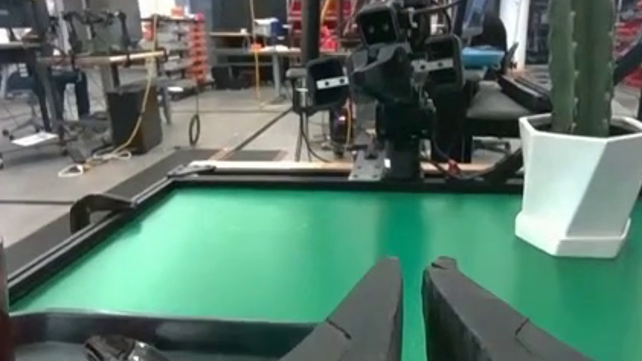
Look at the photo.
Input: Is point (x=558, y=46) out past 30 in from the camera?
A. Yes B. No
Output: B
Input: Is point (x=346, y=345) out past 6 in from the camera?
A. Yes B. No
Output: B
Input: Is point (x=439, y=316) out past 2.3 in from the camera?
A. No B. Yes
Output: B
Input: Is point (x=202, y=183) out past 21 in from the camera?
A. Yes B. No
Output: A
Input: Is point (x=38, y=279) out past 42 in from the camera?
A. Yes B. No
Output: B
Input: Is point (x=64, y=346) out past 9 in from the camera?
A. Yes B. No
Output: A
